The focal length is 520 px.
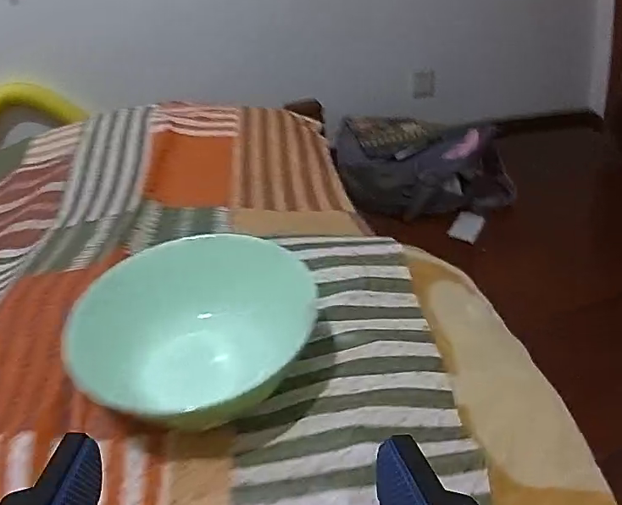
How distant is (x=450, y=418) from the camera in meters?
0.274

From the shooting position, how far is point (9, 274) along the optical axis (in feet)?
1.539

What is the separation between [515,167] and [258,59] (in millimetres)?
941

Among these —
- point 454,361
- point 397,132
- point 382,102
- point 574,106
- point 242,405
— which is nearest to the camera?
point 242,405

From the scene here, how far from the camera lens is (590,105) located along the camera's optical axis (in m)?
1.981

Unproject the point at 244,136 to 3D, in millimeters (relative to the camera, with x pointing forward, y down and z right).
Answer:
(692, -157, -86)

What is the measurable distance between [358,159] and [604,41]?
1.265 meters

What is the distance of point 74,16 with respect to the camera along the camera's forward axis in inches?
47.90

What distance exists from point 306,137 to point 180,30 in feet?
2.782

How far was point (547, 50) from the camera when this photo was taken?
1775 mm

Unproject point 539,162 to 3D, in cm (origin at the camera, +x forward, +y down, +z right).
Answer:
(176.4, -34.2, 83.4)

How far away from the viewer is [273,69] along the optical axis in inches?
59.51

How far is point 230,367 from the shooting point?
312 mm

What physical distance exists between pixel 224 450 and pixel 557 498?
19.1cm

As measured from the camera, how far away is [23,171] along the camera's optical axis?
646 mm

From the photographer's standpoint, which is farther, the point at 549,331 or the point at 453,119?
the point at 453,119

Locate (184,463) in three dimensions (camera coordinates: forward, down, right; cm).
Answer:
(25.7, 11.3, -6.6)

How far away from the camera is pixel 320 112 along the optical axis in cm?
92.9

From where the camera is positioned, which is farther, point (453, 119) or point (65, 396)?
point (453, 119)

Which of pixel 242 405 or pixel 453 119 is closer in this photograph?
pixel 242 405

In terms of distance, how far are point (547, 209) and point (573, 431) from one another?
1.381 m

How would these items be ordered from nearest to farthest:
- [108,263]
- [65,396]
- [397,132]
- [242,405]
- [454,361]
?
[242,405] < [65,396] < [454,361] < [108,263] < [397,132]

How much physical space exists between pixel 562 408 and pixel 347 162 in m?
1.238
